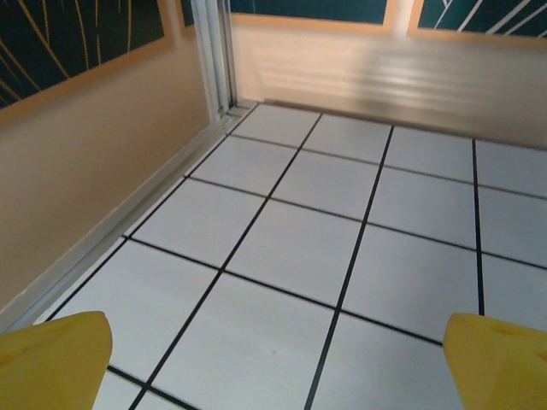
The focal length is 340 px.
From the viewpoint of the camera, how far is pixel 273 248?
0.300 metres

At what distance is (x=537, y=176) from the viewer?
36.7cm

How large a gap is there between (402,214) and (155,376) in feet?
0.831

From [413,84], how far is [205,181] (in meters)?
0.305

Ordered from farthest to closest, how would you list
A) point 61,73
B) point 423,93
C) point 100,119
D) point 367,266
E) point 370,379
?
point 423,93, point 100,119, point 61,73, point 367,266, point 370,379

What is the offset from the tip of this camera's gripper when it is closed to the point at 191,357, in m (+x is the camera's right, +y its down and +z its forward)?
(-0.056, 0.068, 0.135)

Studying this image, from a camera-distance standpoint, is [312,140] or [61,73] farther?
[312,140]

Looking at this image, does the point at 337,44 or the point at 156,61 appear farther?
the point at 337,44

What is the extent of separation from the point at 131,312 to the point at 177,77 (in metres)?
0.337

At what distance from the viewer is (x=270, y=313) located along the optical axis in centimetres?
25.1

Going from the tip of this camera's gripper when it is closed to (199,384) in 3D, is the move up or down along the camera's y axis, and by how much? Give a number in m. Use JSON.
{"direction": "down", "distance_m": 0.080}

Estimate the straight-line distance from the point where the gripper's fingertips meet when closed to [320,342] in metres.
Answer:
0.157

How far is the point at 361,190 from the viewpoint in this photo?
1.174ft

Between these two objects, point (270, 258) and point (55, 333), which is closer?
point (55, 333)

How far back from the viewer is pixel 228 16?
1.602ft

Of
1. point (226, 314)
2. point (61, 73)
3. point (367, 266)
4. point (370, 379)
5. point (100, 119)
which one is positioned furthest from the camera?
point (100, 119)

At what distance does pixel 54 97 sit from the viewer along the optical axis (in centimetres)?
31.2

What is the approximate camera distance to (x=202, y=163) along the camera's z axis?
15.77 inches

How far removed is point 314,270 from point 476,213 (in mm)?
175

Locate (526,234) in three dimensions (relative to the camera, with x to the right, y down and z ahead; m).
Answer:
(0.231, 0.025, 0.304)

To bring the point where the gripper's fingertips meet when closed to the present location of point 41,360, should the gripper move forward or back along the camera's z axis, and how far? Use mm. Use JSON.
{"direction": "back", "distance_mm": 26}

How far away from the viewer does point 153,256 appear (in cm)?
29.5

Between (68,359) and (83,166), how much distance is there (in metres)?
0.327

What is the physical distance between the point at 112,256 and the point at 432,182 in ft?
1.080

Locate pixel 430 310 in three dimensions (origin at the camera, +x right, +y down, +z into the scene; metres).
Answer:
(0.118, 0.077, 0.250)

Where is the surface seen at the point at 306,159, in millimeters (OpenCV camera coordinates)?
(41, -56, 401)

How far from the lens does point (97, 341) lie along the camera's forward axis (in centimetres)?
8.8
